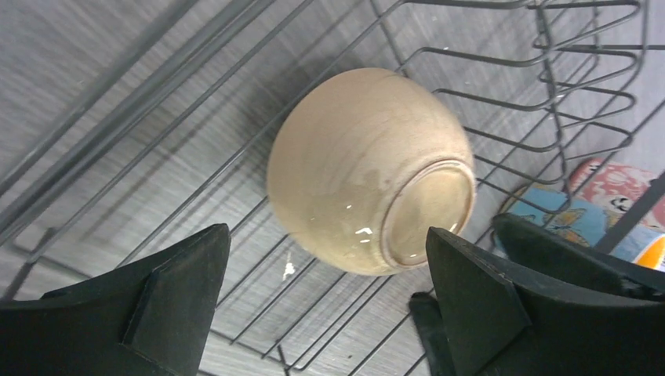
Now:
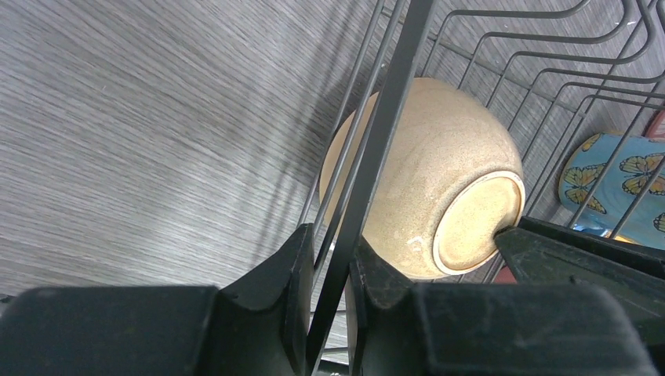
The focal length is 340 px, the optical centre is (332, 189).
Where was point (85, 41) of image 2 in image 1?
[63, 31]
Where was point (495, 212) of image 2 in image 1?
moved
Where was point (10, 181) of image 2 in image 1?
out of view
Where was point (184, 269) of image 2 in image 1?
hidden
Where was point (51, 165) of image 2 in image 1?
out of view
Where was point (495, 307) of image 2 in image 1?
on the gripper
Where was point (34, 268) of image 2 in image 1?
out of view
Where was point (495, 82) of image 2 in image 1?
hidden
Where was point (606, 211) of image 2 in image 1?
hidden
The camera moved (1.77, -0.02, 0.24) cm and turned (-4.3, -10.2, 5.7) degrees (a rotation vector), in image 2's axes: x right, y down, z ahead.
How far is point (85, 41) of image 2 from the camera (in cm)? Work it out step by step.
Match in image 1: (63, 31)
Lens distortion: small
Without the rotation = (63, 31) rotated by (4.3, 10.2, -5.7) degrees = (130, 42)
Shift in x = 130 - 85 = 45 px
Pixels from centre = 130 - 332 = -202 px
Depth = (focal length * move right - pixels from centre * move ahead) / shift = (340 * 1.77 - (-202) * 0.24) / 45 = (601.8 - (-48.48)) / 45 = 650.28 / 45 = 14.5 cm
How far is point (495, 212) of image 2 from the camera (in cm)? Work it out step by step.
Match in image 1: it moved, so can't triangulate
Depth by eye ~ 16.4 cm
